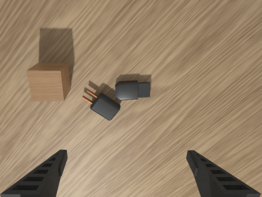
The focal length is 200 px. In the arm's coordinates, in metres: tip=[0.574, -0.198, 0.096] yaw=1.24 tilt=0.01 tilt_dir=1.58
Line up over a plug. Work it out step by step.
Plug: at (132, 90)
Going straight down, the gripper lands at: (122, 89)
Gap right in the image ≈ 0.016 m
Gap up in the image ≈ -0.002 m
Image right, in the arm's axes = (cos(yaw), sin(yaw)) = (cos(1.24), sin(1.24)) = (0.325, 0.946)
Image up, in the arm's axes = (-sin(yaw), cos(yaw)) = (-0.946, 0.325)
Move = gap right * image right + gap up * image up = 0.016 * (0.325, 0.946) + (-0.002) * (-0.946, 0.325) = (0.007, 0.014) m
Goal = tip + move = (0.574, -0.198) + (0.007, 0.014) = (0.581, -0.184) m
Distance to move = sqrt(0.007^2 + 0.014^2) = 0.016 m
Already lined up (within 0.02 m)? 0.016 < 0.02, so yes
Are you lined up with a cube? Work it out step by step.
Cube: at (49, 81)
Going straight down, the gripper lands at: (122, 89)
Gap right in the image ≈ -0.094 m
Gap up in the image ≈ 0.021 m
Image right, in the arm's axes = (cos(yaw), sin(yaw)) = (cos(1.24), sin(1.24)) = (0.325, 0.946)
Image up, in the arm's axes = (-sin(yaw), cos(yaw)) = (-0.946, 0.325)
Move = gap right * image right + gap up * image up = -0.094 * (0.325, 0.946) + 0.021 * (-0.946, 0.325) = (-0.050, -0.082) m
Goal = tip + move = (0.574, -0.198) + (-0.050, -0.082) = (0.524, -0.280) m
Distance to move = sqrt((-0.050)^2 + (-0.082)^2) = 0.096 m
Lined up (within 0.02 m)? 0.096 >= 0.02, so no
